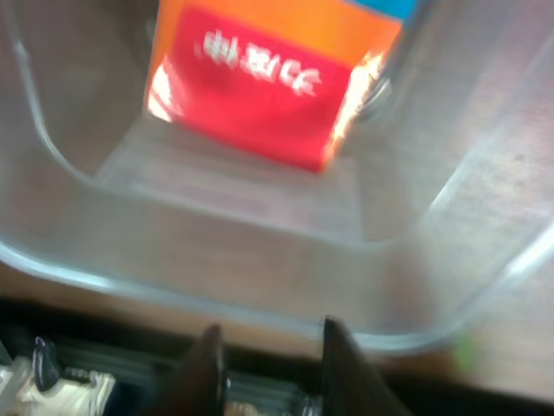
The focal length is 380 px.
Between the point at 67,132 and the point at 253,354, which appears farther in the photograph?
the point at 253,354

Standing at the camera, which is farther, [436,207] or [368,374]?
[436,207]

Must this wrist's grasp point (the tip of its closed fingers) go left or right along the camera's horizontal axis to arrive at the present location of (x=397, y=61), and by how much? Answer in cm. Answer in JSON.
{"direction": "right", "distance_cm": 5.4}

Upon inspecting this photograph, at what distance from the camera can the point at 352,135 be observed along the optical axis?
17.6 centimetres

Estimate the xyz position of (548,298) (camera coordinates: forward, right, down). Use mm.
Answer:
(236, 166, 55)

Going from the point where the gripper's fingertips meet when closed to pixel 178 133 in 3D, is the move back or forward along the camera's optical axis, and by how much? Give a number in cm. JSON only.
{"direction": "forward", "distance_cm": 8.9}

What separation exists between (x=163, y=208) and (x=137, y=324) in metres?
0.139

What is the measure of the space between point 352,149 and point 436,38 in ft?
0.187

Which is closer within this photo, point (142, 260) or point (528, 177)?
point (528, 177)

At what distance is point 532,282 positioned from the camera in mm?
228

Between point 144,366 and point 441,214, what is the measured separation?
261 mm

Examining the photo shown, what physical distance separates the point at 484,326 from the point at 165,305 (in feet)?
0.747

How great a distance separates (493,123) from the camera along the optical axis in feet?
0.546

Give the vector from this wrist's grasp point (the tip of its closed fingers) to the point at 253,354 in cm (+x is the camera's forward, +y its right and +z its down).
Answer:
(22.2, -1.5, 8.9)

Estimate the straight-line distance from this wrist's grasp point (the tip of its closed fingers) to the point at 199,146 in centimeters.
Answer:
11.9

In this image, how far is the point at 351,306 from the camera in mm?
261

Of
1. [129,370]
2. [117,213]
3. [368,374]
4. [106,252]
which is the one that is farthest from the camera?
[129,370]

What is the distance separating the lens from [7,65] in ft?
0.550

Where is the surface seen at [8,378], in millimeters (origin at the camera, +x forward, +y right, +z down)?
(326, -244, 155)

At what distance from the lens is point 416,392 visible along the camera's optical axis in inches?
12.65

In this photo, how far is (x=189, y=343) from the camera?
1.035 ft

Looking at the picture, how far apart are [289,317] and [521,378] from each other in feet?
0.621

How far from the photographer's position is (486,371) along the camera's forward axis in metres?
0.298

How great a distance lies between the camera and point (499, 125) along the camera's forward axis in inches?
6.56

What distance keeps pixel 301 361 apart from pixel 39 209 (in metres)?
0.231

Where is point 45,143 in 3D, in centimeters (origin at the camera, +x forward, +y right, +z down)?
(19.5, -12.5, -3.5)

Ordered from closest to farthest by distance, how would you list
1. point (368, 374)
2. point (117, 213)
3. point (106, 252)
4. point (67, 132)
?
point (368, 374)
point (67, 132)
point (117, 213)
point (106, 252)
